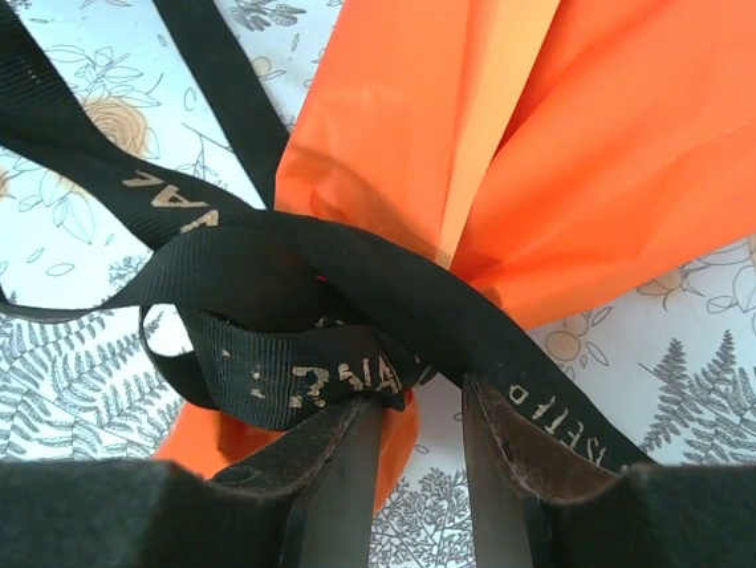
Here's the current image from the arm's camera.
- gripper tip distance to the paper at (637, 159): 0.08 m
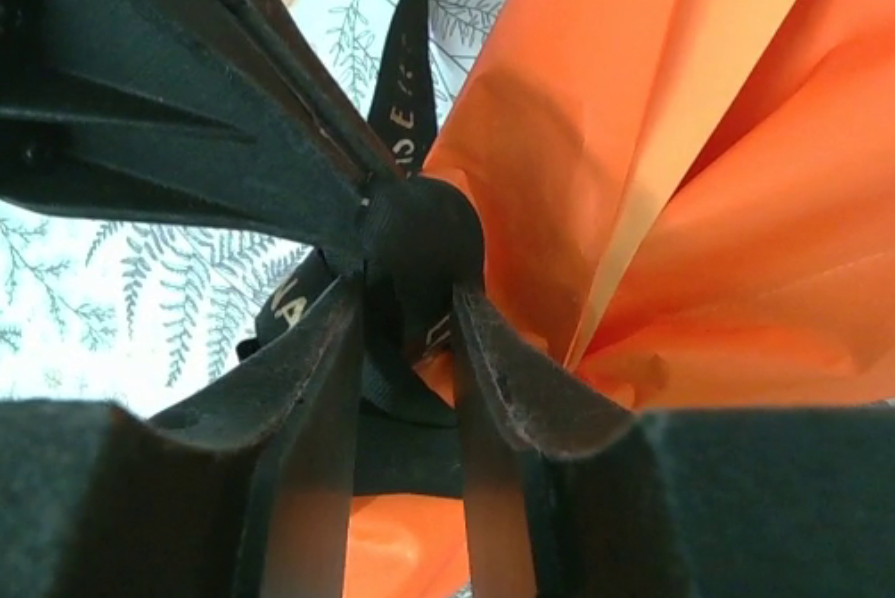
- gripper tip distance to the paper at (731, 47): 0.09 m
